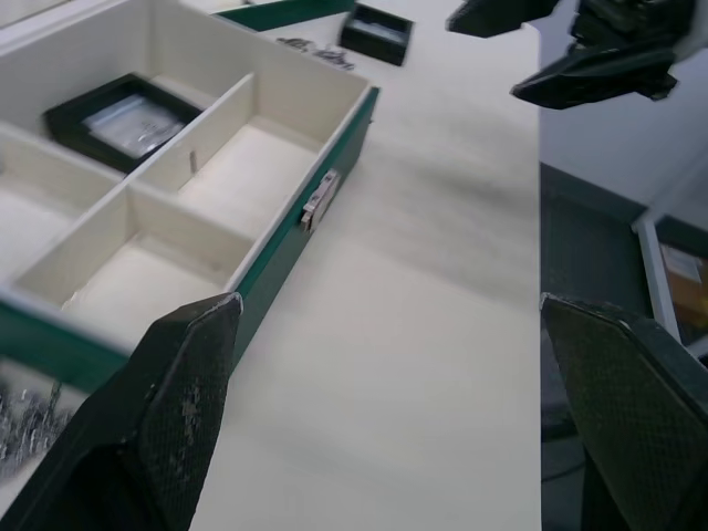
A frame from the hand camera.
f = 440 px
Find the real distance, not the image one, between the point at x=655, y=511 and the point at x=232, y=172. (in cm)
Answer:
It comes to 26.9 centimeters.
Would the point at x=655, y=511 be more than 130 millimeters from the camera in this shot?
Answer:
nope
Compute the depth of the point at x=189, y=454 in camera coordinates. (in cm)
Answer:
6.9 centimeters from the camera.
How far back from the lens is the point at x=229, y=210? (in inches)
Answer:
Approximately 10.3 inches.
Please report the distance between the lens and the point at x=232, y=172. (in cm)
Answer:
Its depth is about 28.3 centimeters.
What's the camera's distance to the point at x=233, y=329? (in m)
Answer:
The depth is 0.098 meters.
